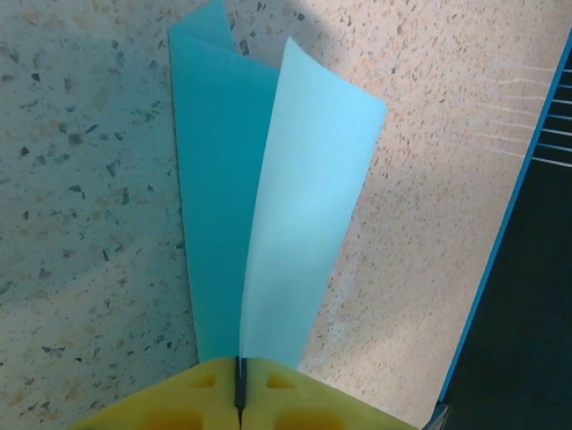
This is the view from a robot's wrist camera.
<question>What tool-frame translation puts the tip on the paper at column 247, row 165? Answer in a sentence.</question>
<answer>The displacement from the fingertips to the paper at column 247, row 165 in the end-effector frame is 1 millimetre right, 23 millimetres up and 65 millimetres forward.</answer>
